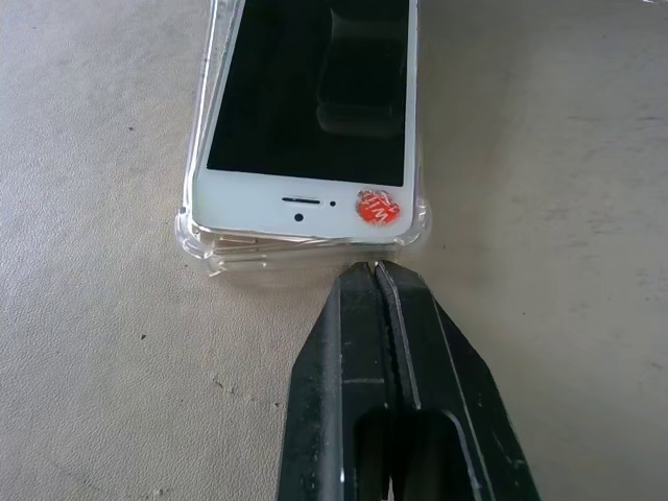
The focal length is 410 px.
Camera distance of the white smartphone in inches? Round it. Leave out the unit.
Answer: 4
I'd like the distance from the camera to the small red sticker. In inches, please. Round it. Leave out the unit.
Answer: 4
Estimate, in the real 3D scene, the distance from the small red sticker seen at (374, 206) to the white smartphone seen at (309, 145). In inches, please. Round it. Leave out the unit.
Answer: 1
